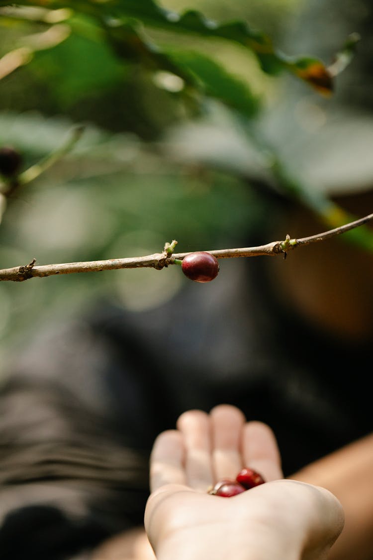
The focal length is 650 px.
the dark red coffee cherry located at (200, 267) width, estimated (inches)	0.5
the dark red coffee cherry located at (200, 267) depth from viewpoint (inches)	9.5
